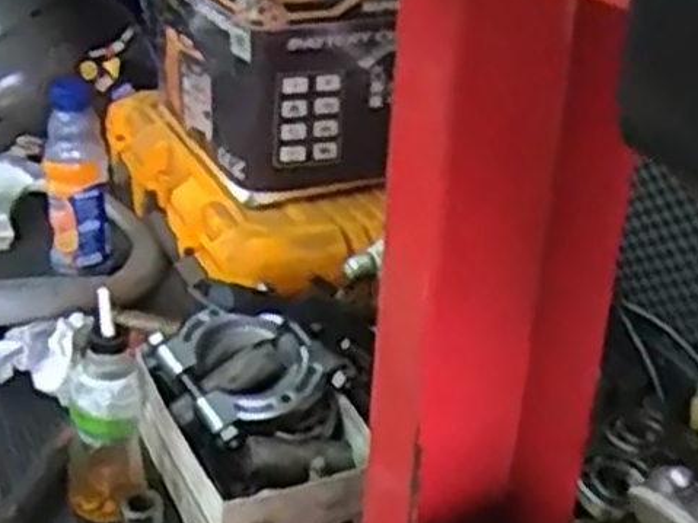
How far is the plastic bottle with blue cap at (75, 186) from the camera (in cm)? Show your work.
Edges: (73, 75), (78, 274)
Actual size ≈ 21.2 cm
Apparent size = √((78 − 73)² + (274 − 75)²) = 199 px
Focal length ≈ 1040 px
Depth = focal length × actual size / apparent size = 1040 × 21.2 / 199 = 110.8 cm
